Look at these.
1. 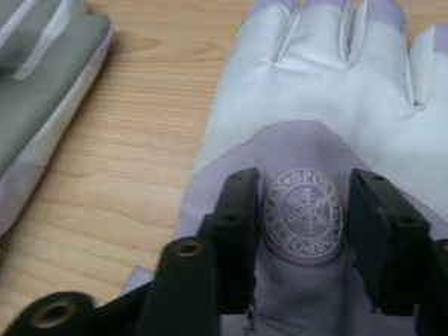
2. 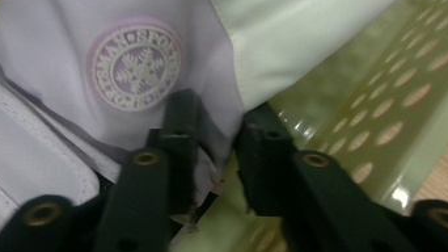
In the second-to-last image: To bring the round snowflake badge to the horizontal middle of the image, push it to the left.
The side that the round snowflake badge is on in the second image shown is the left.
